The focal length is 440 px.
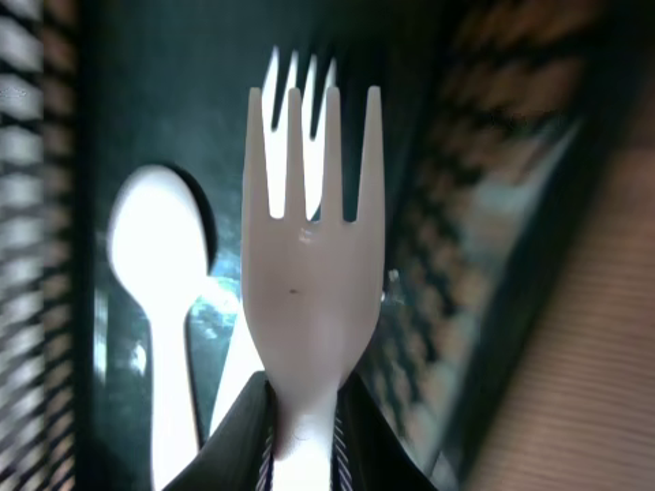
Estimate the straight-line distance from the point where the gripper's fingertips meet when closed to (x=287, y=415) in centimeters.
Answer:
1.1

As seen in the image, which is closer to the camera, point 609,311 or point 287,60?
point 287,60

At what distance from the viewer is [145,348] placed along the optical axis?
6.67 inches

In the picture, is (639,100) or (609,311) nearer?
(639,100)

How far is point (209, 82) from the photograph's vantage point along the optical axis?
132 mm

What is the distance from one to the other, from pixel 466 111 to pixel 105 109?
0.112m

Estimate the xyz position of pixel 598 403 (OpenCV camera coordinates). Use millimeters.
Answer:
(105, 61, 177)

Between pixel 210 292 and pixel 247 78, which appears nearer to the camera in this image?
pixel 247 78

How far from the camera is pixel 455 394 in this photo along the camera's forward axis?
178mm

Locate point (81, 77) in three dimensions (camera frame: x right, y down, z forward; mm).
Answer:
(-76, -52, 131)

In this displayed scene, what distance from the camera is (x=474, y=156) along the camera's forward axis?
14.2 centimetres

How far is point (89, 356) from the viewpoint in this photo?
0.557 feet

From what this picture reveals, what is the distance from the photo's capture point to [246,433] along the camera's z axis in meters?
0.067

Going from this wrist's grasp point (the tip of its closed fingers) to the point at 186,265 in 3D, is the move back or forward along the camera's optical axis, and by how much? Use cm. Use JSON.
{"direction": "forward", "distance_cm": 5.9}

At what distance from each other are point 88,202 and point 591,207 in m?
0.168

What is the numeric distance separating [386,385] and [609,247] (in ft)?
0.303

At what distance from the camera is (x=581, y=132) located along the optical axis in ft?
0.456

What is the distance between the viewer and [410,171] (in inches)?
5.67

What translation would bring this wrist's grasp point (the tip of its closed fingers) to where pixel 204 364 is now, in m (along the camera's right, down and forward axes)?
(-0.043, 0.012, 0.077)

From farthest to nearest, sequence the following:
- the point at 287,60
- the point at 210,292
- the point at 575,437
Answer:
the point at 575,437
the point at 210,292
the point at 287,60

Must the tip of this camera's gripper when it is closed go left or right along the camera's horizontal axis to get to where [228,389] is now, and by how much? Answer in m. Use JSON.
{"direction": "left", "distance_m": 0.033}

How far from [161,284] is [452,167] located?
0.355 feet

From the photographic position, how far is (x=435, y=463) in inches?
7.55

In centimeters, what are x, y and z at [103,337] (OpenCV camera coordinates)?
(-8.8, 3.6, 16.8)

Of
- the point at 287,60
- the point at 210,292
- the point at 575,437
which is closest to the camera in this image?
the point at 287,60

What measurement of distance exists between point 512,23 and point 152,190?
4.74 inches
